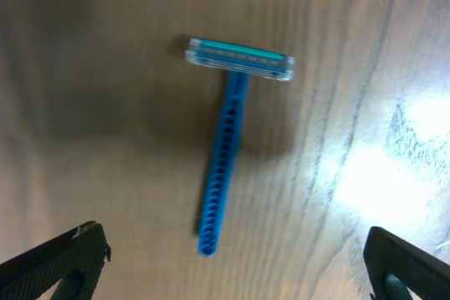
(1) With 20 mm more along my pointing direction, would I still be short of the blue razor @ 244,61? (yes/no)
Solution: yes
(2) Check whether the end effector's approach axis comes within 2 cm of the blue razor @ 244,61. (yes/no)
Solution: no
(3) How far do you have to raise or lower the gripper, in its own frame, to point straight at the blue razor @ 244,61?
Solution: up by 57 mm
